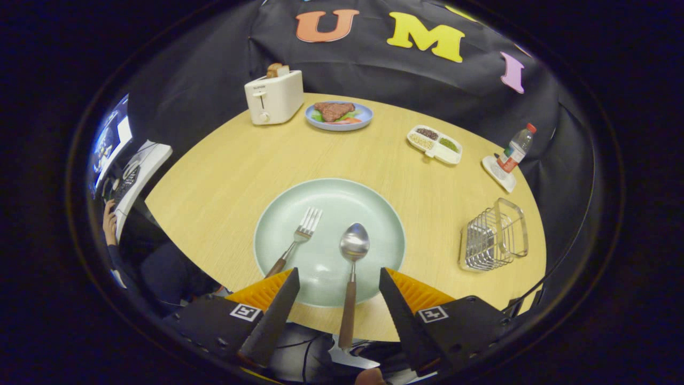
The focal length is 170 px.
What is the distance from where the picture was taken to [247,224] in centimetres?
23.6

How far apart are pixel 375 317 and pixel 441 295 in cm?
14.0

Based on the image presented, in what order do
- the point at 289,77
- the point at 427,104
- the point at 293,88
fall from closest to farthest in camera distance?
the point at 289,77 → the point at 293,88 → the point at 427,104

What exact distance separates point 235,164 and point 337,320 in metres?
0.386

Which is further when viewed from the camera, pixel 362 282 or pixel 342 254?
pixel 342 254

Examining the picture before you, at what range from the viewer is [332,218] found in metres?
0.251

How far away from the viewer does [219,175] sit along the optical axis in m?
0.296

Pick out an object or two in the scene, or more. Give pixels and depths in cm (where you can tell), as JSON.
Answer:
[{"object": "wire cutlery holder", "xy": [492, 236]}, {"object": "water bottle", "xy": [514, 148]}, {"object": "white divided dish", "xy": [435, 144], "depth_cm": 40.6}, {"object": "pale green plate", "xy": [278, 224], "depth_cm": 23.0}, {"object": "white toaster", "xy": [274, 97], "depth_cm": 33.0}, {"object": "spoon", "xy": [352, 251], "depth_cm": 21.6}]

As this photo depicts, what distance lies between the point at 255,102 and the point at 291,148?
0.188 meters

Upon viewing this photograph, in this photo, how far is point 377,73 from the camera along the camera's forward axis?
1.923ft

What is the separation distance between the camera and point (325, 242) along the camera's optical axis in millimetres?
229

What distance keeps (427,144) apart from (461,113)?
1.740ft

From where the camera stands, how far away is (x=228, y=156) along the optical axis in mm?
336

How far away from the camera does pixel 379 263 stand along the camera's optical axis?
8.27 inches

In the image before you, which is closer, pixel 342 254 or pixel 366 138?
pixel 342 254

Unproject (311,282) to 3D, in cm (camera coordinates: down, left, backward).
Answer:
(12.5, 4.4, -18.9)

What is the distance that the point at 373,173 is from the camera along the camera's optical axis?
334 mm

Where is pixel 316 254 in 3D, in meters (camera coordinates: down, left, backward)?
(0.089, 0.040, -0.216)
